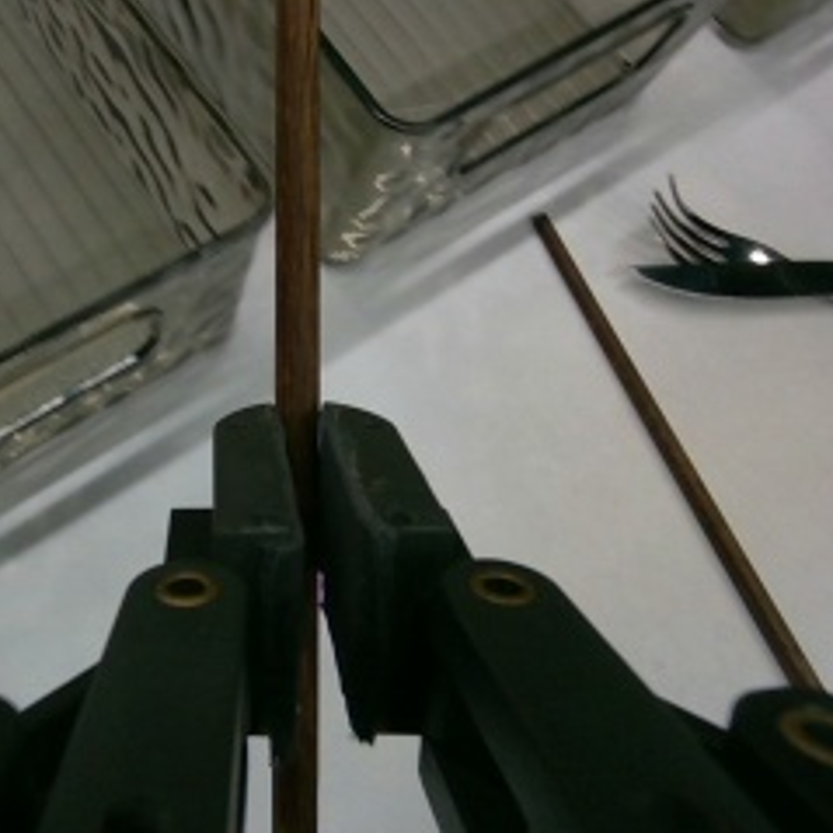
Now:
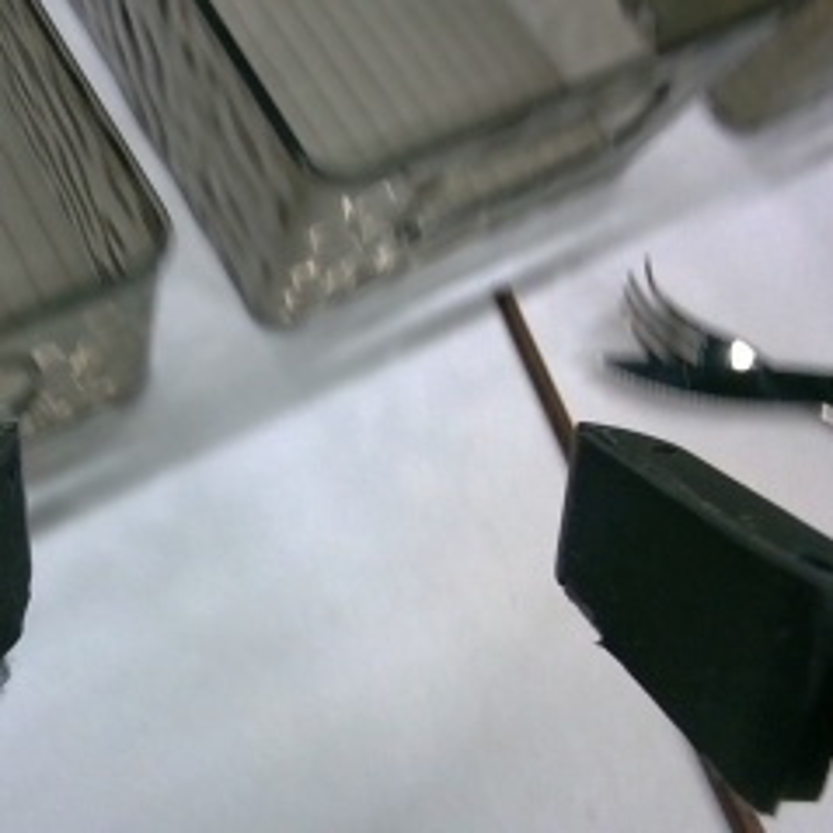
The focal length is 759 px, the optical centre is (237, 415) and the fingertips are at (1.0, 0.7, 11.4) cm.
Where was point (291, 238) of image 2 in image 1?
[359, 186]
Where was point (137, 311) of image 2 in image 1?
[240, 265]
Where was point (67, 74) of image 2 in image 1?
[166, 58]
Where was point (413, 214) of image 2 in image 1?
[465, 154]
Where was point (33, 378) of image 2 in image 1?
[153, 332]
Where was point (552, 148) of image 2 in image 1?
[578, 81]
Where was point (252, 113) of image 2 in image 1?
[326, 75]
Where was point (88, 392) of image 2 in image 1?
[191, 340]
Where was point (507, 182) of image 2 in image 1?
[543, 117]
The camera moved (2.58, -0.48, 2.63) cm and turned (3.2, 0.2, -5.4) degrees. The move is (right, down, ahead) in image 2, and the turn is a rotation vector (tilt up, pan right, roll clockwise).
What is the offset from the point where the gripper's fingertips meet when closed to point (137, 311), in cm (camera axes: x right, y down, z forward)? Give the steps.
In image 1: (240, 265)
Lens distortion: small
Without the rotation = (240, 265) rotated by (-3.2, -0.2, 5.4) degrees = (249, 309)
Shift in x = 249 - 137 = 112 px
Pixels from centre = 249 - 237 = 12 px
Depth = (focal length * move right - pixels from centre * move ahead) / shift = (759 * 2.58 - 12 * 2.63) / 112 = (1958.22 - 31.56) / 112 = 1926.66 / 112 = 17.2 cm
Right of the camera = (x - centre x) * depth / focal length = (137 - 237) * 17.2 / 759 = -2.3 cm
Down from the camera = (y - centre y) * depth / focal length = (311 - 415) * 17.2 / 759 = -2.4 cm
From the fingertips = (right, down, depth) - fingertips = (-2.3, -2.4, 17.2) - (1.0, 0.7, 11.4) = (-3.3, -3.1, 5.8) cm
Would closing now pinch that exact spot? no
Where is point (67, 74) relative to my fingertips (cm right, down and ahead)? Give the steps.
In image 1: (166, 58)
Lens distortion: small
Without the rotation = (166, 58) rotated by (-3.2, -0.2, 5.4) degrees = (196, 103)
Shift in x = 196 - 67 = 129 px
Pixels from centre = 196 - 237 = -41 px
Depth = (focal length * move right - pixels from centre * move ahead) / shift = (759 * 2.58 - (-41) * 2.63) / 129 = (1958.22 - (-107.83)) / 129 = 2066.05 / 129 = 16.0 cm
Right of the camera = (x - centre x) * depth / focal length = (67 - 237) * 16.0 / 759 = -3.6 cm
Down from the camera = (y - centre y) * depth / focal length = (74 - 415) * 16.0 / 759 = -7.2 cm
From the fingertips = (right, down, depth) - fingertips = (-3.6, -7.2, 16.0) - (1.0, 0.7, 11.4) = (-4.6, -7.9, 4.6) cm
Would closing now pinch that exact spot? no
